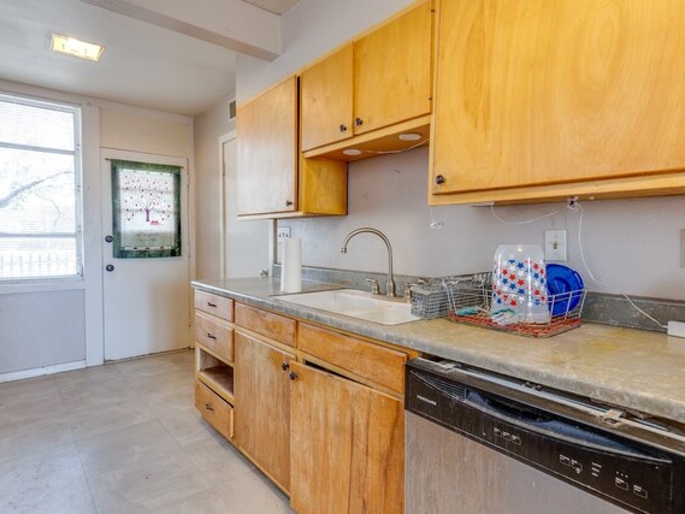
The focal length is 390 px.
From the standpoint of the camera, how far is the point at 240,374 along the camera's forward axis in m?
1.98

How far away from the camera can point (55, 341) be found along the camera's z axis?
349cm

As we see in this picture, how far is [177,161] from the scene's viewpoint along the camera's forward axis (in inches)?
161

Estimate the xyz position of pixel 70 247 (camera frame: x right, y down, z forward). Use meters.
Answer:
(-2.55, -0.09, 3.56)

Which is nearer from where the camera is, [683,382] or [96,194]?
[683,382]

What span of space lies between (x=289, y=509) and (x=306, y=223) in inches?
63.0

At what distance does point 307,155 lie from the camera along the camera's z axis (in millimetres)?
2046

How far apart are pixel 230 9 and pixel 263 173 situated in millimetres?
932

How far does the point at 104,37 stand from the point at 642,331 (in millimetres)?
3264

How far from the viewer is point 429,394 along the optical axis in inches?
40.5

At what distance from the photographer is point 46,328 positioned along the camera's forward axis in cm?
343

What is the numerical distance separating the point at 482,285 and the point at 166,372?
3.10 meters

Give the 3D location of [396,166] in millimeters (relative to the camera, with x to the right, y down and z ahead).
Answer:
(271, -456, 1973)

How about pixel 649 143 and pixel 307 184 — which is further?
pixel 307 184

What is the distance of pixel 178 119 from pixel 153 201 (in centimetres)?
93

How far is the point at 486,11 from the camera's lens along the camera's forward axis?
49.0 inches

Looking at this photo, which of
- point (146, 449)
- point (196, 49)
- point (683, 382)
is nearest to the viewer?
point (683, 382)

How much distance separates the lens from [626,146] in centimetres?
100

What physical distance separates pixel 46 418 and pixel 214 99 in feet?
9.63

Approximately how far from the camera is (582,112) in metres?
1.06

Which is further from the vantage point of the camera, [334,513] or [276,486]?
[276,486]

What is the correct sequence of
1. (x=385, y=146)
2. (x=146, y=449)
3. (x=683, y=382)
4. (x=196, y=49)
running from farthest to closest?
(x=196, y=49)
(x=146, y=449)
(x=385, y=146)
(x=683, y=382)

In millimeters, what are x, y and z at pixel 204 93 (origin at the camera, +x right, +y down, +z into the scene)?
(-1272, -1499, 3521)
